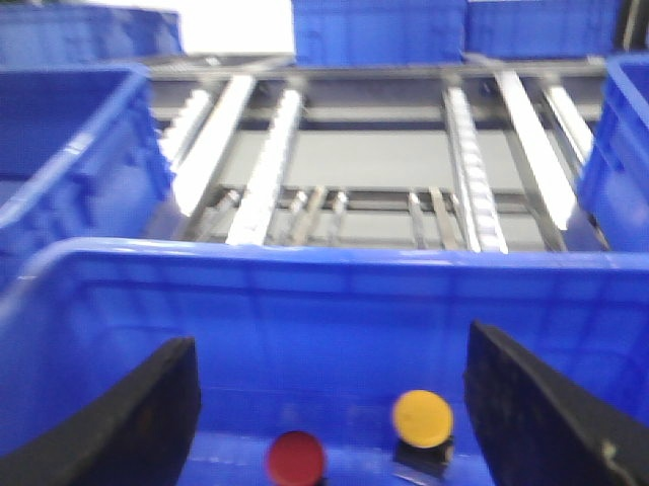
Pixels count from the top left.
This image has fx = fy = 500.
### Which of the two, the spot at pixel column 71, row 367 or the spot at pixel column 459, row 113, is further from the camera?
the spot at pixel column 459, row 113

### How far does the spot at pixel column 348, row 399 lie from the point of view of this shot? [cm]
43.0 cm

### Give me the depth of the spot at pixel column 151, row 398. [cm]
8.9 cm

